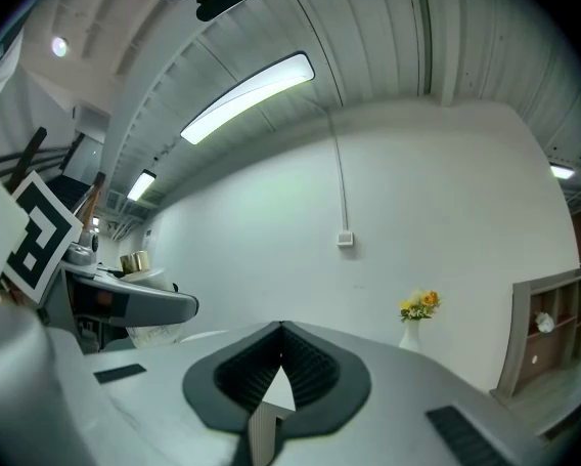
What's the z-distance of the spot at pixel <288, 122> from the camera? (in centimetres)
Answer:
approximately 135.9 centimetres
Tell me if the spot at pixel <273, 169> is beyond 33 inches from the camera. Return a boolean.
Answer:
true
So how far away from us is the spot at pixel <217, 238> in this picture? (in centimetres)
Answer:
approximately 133.6 centimetres
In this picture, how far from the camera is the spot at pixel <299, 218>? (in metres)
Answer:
approximately 1.021 metres
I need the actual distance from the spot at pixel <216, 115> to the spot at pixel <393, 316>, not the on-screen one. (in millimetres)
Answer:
approximately 1696 millimetres
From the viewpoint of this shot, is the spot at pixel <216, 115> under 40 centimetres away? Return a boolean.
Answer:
false
